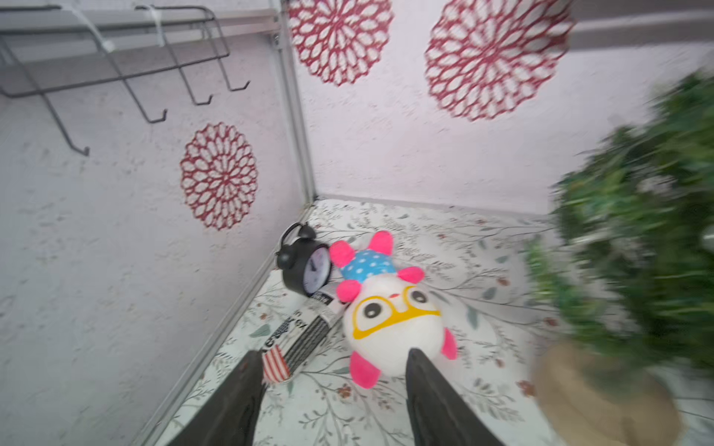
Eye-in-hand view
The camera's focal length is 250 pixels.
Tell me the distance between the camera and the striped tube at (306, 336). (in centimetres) 32.9 centimetres
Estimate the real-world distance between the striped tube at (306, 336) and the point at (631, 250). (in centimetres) 31.8 centimetres
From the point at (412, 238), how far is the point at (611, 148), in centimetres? 31.2 centimetres
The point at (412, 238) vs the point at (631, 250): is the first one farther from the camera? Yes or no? Yes
